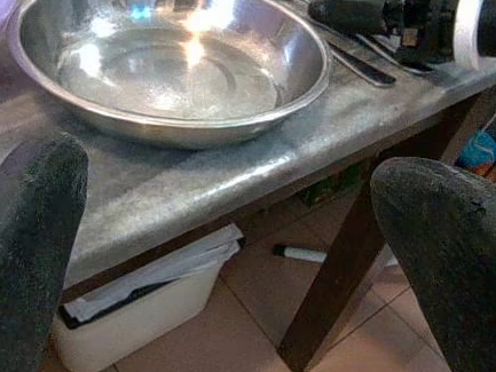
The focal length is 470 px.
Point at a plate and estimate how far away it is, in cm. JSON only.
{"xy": [179, 57], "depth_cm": 26.9}
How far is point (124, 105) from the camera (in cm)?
23.3
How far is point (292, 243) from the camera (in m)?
1.103
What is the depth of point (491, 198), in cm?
7.2
